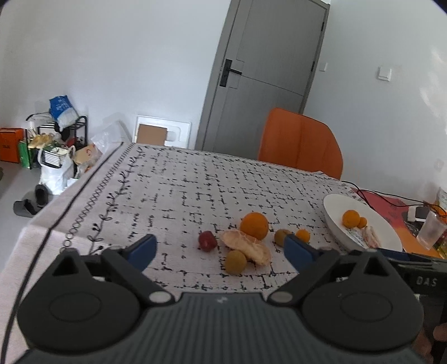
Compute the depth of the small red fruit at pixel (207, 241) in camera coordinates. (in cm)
~24.5 centimetres
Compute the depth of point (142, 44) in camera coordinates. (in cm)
~128.5 centimetres
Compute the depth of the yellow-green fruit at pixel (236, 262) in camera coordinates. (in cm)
~22.2 centimetres
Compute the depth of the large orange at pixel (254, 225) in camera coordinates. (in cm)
~27.0 centimetres
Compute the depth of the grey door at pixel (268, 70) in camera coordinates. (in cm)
~154.0 centimetres
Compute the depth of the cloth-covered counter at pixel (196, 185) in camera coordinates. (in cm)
~38.2 centimetres
